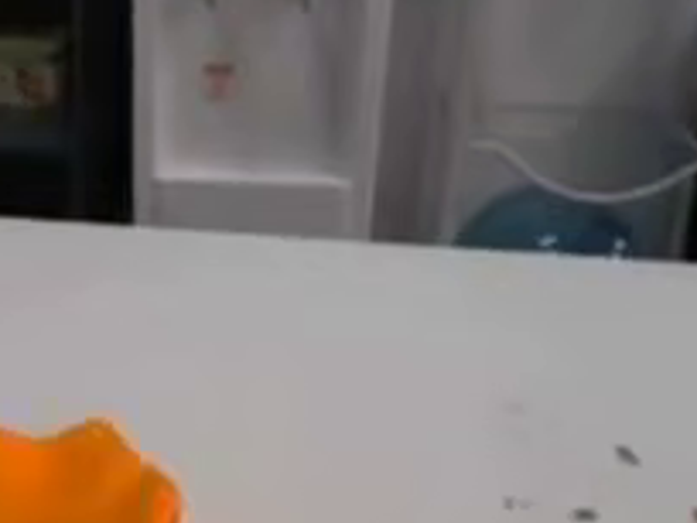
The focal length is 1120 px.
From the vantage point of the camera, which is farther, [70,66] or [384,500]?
[70,66]

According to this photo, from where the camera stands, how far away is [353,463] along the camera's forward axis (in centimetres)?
29.6

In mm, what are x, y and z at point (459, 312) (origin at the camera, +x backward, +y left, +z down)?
(-378, -33, 17)

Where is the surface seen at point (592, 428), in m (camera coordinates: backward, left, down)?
(-0.323, -0.064, 0.046)

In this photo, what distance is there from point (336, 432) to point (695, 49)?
1.54 meters

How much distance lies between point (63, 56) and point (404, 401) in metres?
1.39

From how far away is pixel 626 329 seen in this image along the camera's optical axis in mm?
377

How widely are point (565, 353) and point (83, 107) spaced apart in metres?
1.22

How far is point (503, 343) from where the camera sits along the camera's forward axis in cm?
36.1

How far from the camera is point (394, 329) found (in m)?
0.36

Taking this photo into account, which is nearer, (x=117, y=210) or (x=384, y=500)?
(x=384, y=500)

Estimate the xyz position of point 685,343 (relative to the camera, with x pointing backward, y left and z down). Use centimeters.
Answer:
(-37.1, -9.9, 2.6)

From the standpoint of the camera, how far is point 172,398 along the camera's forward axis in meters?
0.32

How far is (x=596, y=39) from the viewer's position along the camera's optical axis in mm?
1732

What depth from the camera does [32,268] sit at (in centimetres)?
38.2

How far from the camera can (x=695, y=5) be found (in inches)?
67.42

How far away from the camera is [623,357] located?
1.184ft

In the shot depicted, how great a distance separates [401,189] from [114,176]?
45.7cm

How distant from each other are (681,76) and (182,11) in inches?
30.90
